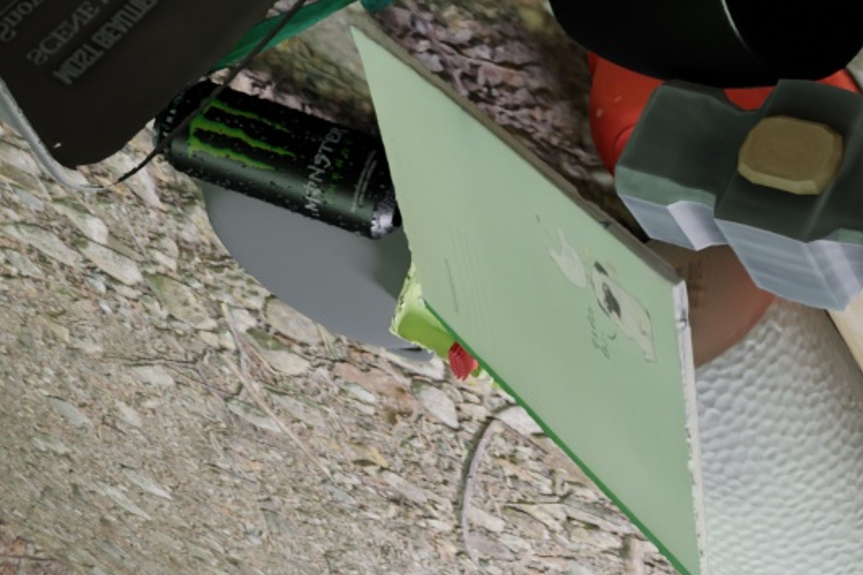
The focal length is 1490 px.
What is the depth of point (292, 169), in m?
0.766
